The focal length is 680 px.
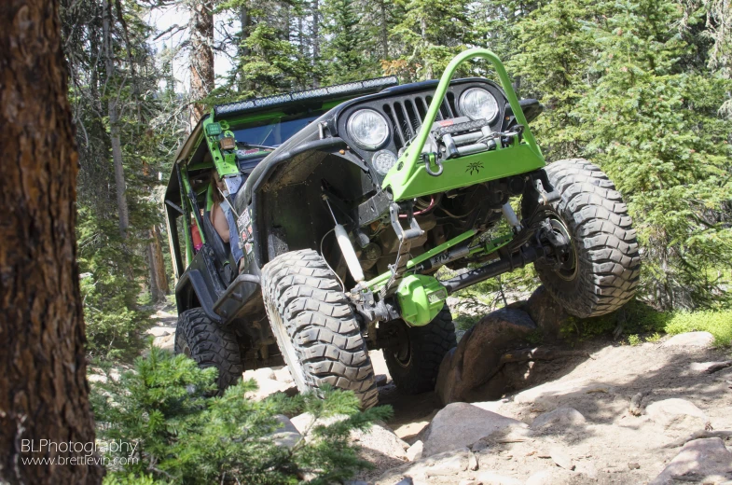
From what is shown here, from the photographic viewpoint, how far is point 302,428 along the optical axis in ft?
15.8

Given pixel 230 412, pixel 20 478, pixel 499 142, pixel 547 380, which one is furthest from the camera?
pixel 547 380

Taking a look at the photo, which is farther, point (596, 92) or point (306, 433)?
point (596, 92)

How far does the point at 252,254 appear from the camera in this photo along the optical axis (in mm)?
5551

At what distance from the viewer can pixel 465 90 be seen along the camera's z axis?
200 inches

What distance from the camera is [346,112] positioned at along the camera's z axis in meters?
4.86

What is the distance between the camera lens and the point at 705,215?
8523mm

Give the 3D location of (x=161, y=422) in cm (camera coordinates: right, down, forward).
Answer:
(-86, 76, 287)

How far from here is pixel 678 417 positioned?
12.9 feet

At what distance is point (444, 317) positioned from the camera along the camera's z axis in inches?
280

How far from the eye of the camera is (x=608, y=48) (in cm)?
710

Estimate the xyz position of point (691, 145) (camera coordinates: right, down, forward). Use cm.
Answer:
(305, -91, 638)

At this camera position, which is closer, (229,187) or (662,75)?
(229,187)

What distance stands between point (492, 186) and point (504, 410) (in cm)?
166

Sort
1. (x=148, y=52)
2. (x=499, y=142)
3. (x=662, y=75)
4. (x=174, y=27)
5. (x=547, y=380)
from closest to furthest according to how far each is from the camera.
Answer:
(x=499, y=142), (x=547, y=380), (x=662, y=75), (x=148, y=52), (x=174, y=27)

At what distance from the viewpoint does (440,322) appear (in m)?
7.10

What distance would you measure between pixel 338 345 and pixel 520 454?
1.41 metres

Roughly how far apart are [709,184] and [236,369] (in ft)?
15.4

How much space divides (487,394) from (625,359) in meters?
1.46

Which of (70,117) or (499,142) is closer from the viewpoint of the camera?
(70,117)

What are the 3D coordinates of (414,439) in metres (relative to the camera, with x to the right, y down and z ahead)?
(0.38, 1.53, 5.28)

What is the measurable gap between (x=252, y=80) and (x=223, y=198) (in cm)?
934

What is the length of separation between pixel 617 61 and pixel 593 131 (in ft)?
2.41
